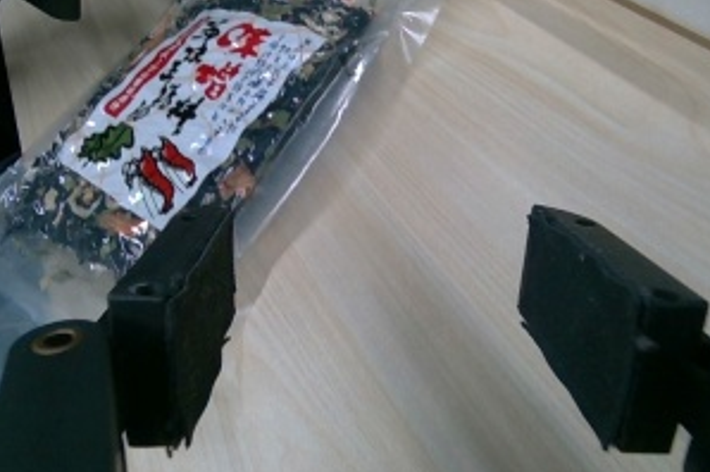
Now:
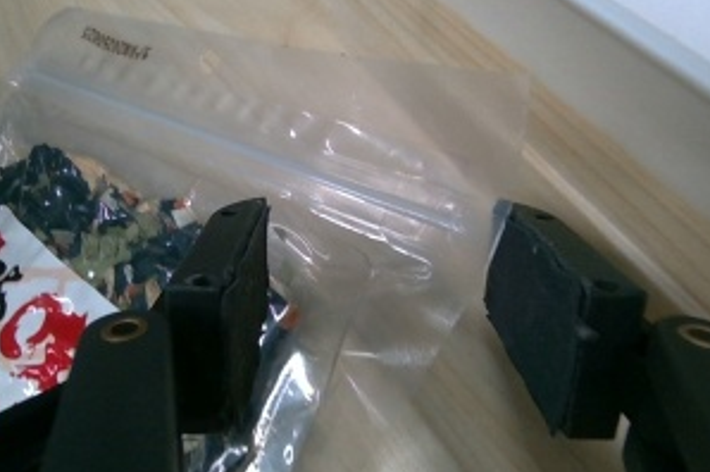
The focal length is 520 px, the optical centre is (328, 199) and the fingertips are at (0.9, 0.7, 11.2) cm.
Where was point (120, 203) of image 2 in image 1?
out of view
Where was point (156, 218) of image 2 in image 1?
out of view
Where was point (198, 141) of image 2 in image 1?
out of view
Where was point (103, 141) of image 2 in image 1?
out of view
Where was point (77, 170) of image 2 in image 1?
out of view
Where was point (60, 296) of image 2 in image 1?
[252, 24]
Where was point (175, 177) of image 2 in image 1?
out of view
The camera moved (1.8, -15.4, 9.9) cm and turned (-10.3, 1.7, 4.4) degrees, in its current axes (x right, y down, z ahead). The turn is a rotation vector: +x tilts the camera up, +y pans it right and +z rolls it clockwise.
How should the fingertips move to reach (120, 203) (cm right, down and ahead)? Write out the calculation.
In image 1: out of view, so can't triangulate
Estimated depth: about 14.8 cm
Right of the camera = (x - centre x) * depth / focal length = (120 - 328) * 14.8 / 520 = -5.9 cm
Down from the camera = (y - centre y) * depth / focal length = (203 - 199) * 14.8 / 520 = 0.1 cm
From the fingertips = (right, down, depth) - fingertips = (-5.9, 0.1, 14.8) - (0.9, 0.7, 11.2) = (-6.8, -0.6, 3.6) cm
Would closing now pinch that exact spot? no
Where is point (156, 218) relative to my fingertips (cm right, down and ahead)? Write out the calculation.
In image 1: out of view, so can't triangulate
Estimated depth: about 14.1 cm
Right of the camera = (x - centre x) * depth / focal length = (156 - 328) * 14.1 / 520 = -4.7 cm
Down from the camera = (y - centre y) * depth / focal length = (218 - 199) * 14.1 / 520 = 0.5 cm
From the fingertips = (right, down, depth) - fingertips = (-4.7, 0.5, 14.1) - (0.9, 0.7, 11.2) = (-5.6, -0.2, 2.9) cm
Would closing now pinch that exact spot? no
